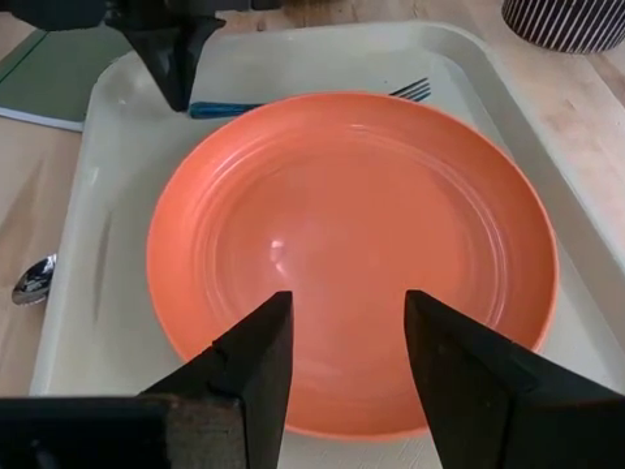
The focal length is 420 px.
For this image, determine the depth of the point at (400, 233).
about 0.285m

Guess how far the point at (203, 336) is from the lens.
about 0.225m

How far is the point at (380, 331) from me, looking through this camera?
about 0.248m

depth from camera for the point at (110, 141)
about 0.345m

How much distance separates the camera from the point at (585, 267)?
about 0.281m

